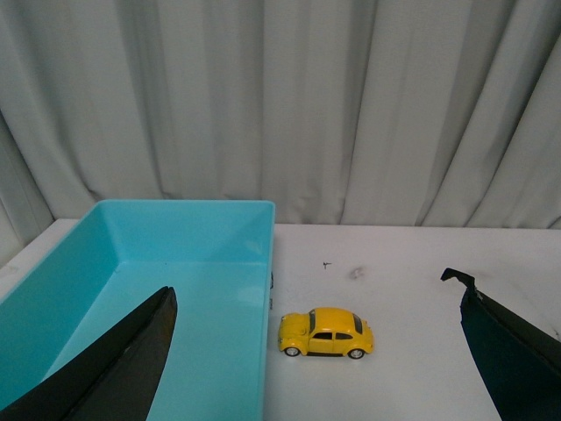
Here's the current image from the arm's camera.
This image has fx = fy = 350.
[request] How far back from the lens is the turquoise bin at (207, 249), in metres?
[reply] It's about 0.505 metres away.
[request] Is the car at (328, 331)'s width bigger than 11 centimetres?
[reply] no
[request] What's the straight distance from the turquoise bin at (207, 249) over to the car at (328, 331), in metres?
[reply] 0.222 metres or so.
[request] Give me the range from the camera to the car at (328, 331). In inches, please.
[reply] I'd estimate 14.3 inches.
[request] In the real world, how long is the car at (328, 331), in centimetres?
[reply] 10.2 centimetres or so.
